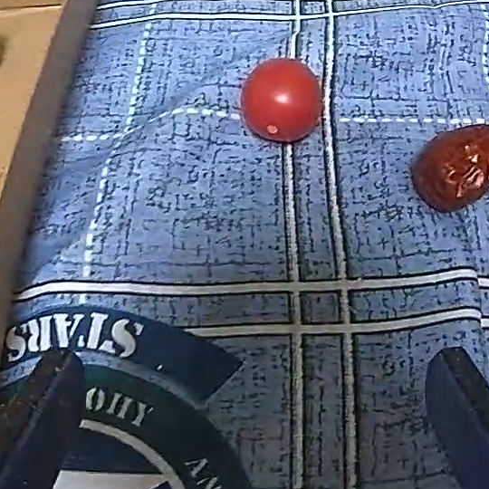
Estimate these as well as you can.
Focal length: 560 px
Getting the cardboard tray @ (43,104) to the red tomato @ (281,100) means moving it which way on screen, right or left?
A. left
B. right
B. right
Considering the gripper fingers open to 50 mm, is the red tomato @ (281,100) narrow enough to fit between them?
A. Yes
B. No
A. Yes
